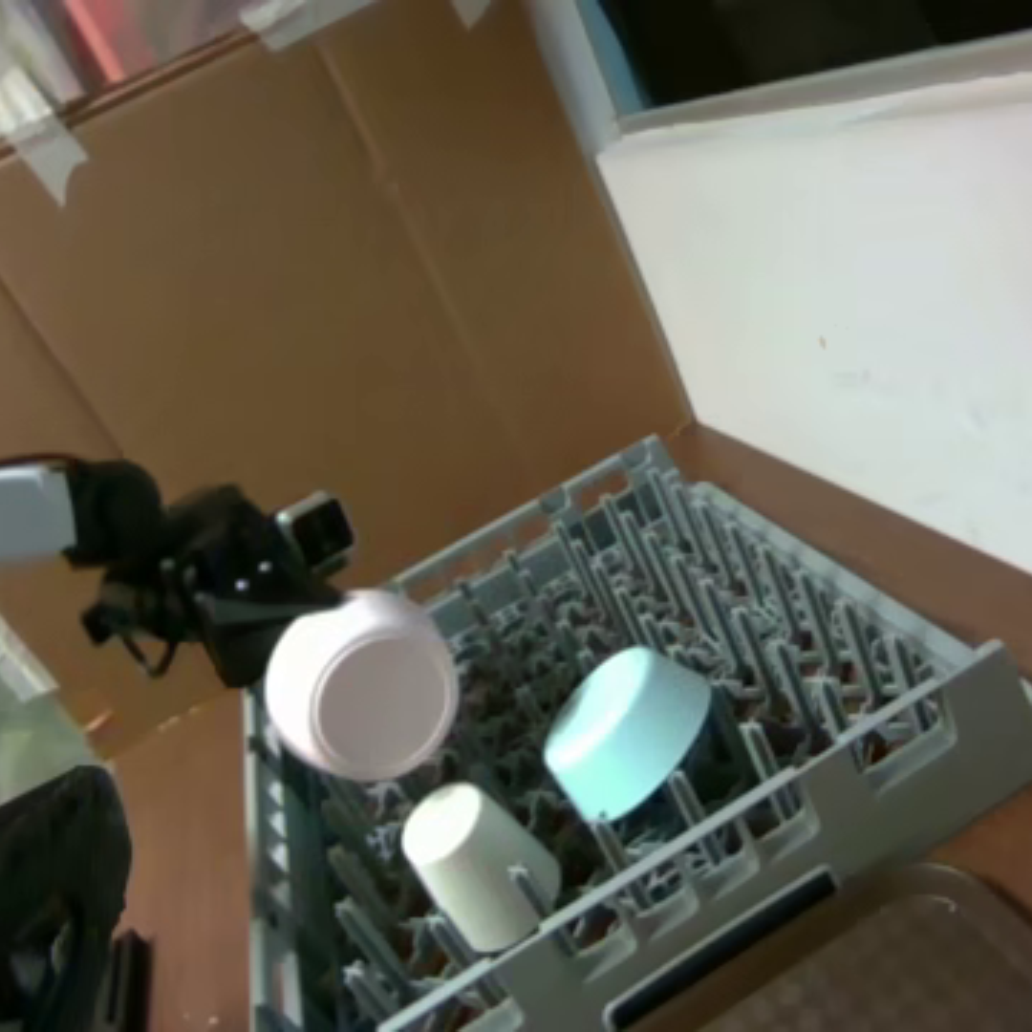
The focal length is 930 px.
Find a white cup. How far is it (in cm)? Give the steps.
Pixel: (462, 835)
Endpoints: (436, 898), (524, 829)
Size in the image = sqrt((524 - 436)^2 + (898 - 829)^2) = 112 px
Actual size ≈ 6.5 cm
Distance from the camera = focal length * actual size / size in the image = 930 * 6.5 / 112 = 54.0 cm
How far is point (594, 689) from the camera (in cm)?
60.4
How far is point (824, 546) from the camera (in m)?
0.853
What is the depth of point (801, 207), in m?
0.748
